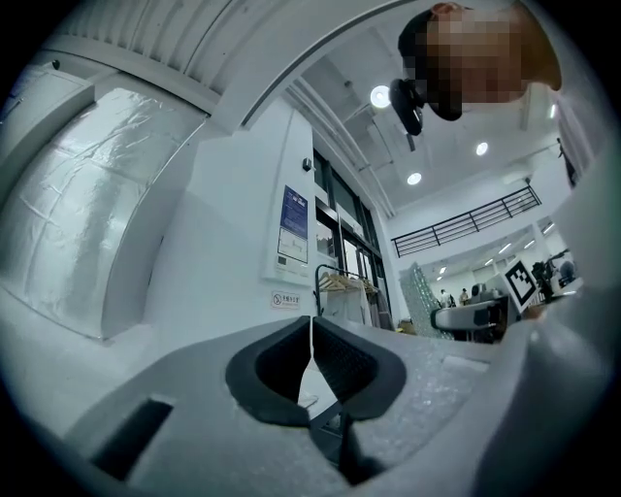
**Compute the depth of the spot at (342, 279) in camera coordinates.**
about 1.31 metres

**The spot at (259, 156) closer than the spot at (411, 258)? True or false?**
true

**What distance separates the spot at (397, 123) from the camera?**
about 2.85 metres

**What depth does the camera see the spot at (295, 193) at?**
about 1.31 metres

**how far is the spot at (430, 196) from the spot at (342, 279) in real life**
about 6.14 metres

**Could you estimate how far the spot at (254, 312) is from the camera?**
about 0.74 metres

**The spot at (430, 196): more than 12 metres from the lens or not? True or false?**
false

